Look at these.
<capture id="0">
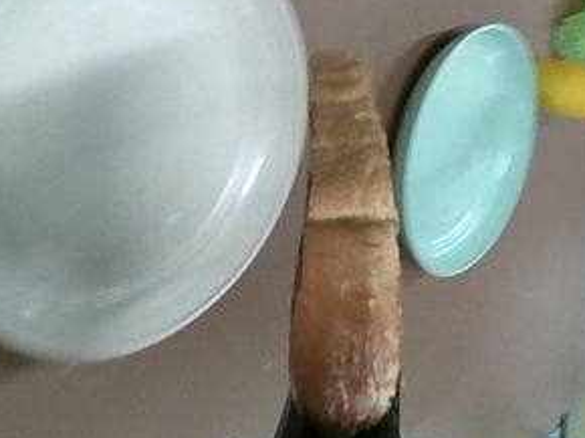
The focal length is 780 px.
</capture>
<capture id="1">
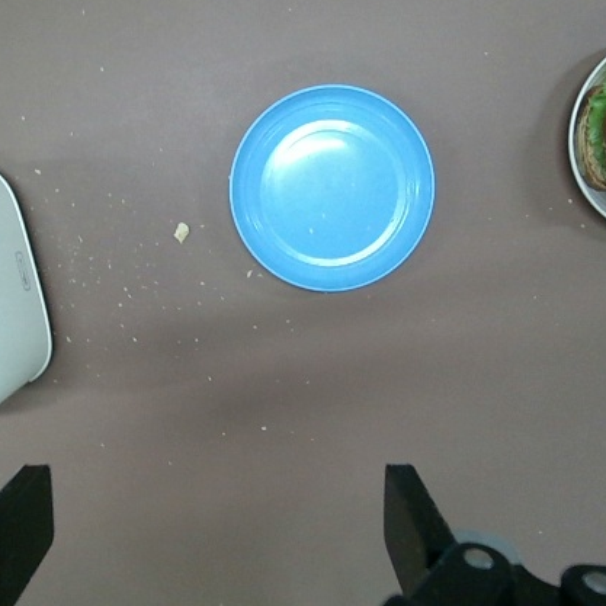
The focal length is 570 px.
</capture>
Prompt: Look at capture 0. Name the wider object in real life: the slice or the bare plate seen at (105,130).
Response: The bare plate

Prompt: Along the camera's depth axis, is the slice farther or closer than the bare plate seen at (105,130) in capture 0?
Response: Closer

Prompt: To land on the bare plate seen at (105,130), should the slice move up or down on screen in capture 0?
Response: Up

